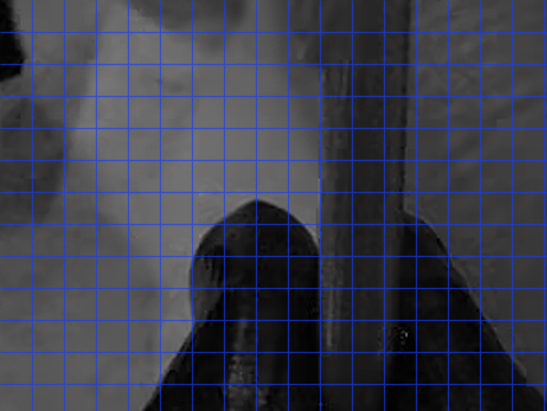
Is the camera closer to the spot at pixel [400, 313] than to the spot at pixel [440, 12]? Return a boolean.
True
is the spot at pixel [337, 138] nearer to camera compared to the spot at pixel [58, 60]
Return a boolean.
True
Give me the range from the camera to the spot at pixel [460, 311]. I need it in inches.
Roughly 3 inches
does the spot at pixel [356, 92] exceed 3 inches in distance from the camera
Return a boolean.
False
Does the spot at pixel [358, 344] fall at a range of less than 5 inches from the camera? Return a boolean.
True
